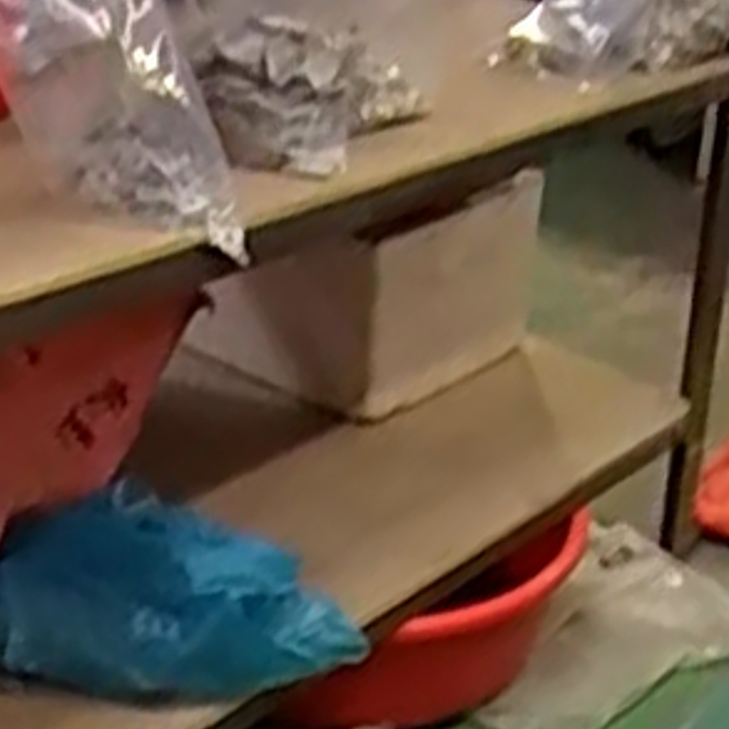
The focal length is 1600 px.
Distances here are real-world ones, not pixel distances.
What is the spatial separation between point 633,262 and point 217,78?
148.5cm

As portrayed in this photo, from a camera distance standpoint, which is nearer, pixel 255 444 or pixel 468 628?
pixel 468 628

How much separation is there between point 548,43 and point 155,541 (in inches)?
23.34

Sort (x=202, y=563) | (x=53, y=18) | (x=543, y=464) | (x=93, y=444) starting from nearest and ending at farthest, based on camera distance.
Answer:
(x=53, y=18)
(x=202, y=563)
(x=93, y=444)
(x=543, y=464)

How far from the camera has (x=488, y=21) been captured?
148.1cm

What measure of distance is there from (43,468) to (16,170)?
16.07 inches

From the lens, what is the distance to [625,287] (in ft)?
8.07

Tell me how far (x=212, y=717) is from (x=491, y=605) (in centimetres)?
43.3

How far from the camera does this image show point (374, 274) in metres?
1.52

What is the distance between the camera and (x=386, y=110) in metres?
1.23

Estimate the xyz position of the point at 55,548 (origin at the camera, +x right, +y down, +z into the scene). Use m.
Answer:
(-0.230, 0.138, 1.221)

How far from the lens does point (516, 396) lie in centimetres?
171.2

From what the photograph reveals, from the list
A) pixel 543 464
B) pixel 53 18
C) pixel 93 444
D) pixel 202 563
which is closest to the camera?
pixel 53 18

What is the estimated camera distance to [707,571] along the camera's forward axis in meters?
1.74

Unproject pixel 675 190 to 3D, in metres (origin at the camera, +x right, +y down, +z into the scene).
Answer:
(0.527, -0.296, 2.675)

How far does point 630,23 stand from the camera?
1425mm

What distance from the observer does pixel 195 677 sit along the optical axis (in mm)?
1157

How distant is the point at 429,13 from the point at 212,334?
420 mm

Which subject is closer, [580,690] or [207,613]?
[207,613]

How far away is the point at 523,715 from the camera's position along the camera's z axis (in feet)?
4.87

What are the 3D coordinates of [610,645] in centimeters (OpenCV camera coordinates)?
(24.7, 28.2, 159.0)

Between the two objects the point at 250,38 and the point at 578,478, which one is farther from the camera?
the point at 578,478

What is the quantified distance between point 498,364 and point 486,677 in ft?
1.27
